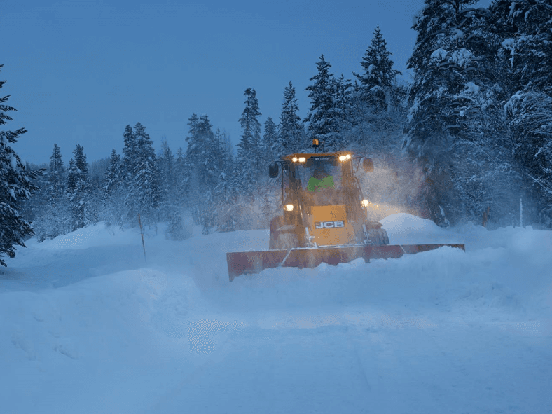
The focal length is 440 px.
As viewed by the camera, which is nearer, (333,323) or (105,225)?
(333,323)

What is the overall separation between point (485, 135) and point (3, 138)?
16.8 m

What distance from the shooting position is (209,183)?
162 ft

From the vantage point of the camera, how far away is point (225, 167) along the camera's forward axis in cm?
6076

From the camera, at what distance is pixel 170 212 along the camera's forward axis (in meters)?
51.4

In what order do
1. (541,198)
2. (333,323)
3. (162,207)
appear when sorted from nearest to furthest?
1. (333,323)
2. (541,198)
3. (162,207)

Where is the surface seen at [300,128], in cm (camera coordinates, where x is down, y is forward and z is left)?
(-733, 4082, -226)

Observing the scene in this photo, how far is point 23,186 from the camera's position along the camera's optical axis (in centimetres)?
1441

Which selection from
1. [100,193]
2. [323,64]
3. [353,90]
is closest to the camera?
[323,64]

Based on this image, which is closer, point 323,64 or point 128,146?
point 323,64

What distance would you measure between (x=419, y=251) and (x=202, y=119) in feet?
144

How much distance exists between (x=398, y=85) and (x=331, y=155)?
25.6 meters

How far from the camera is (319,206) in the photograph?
1070 centimetres

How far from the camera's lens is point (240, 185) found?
48.9 metres

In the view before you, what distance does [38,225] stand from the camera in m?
72.3

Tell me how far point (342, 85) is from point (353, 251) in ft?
109

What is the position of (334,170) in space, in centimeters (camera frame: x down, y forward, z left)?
(-93, 1110, -149)

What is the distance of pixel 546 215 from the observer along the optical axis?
1694 cm

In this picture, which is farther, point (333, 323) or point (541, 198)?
point (541, 198)

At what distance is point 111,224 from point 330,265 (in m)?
47.7

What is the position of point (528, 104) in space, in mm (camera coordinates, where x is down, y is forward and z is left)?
(-2962, 12466, -7265)

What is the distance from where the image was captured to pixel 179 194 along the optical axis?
71611 mm

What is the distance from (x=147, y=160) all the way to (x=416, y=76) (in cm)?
3474
